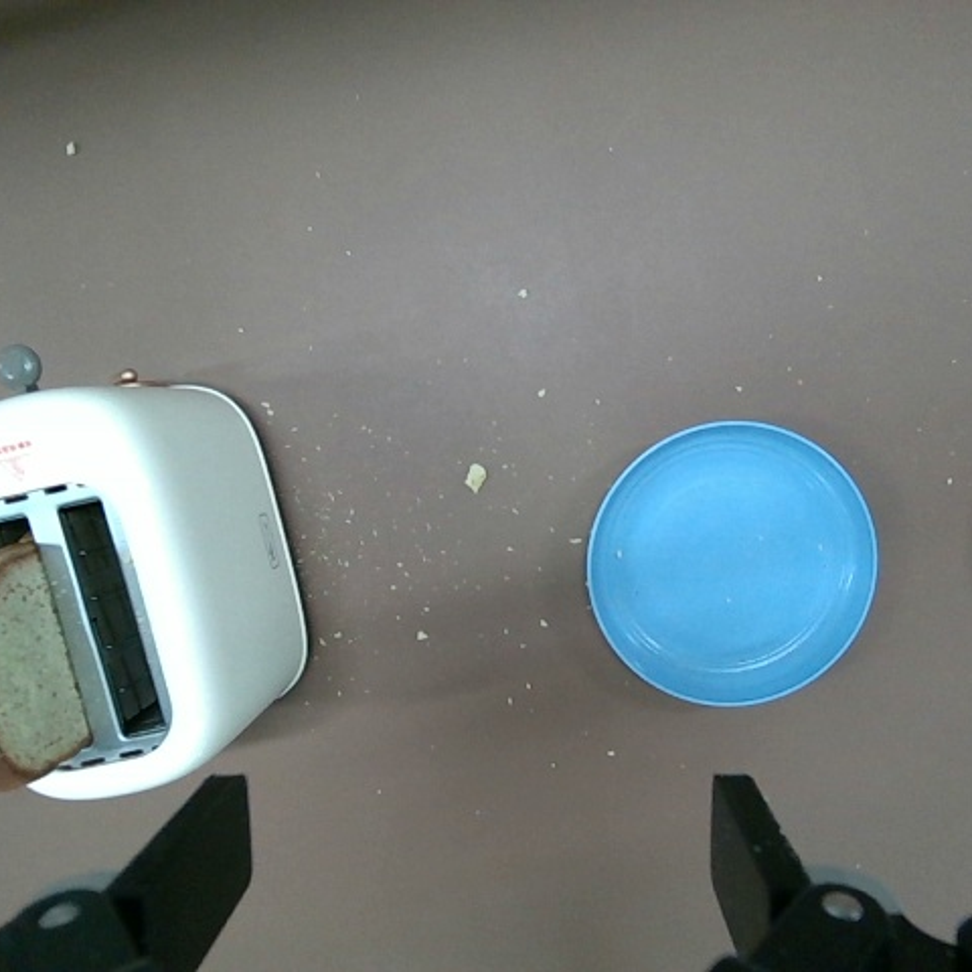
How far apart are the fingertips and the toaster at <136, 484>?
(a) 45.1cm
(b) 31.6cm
b
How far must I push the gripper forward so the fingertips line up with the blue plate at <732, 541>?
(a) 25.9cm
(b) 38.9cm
b
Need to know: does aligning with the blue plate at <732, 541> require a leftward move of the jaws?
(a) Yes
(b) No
b
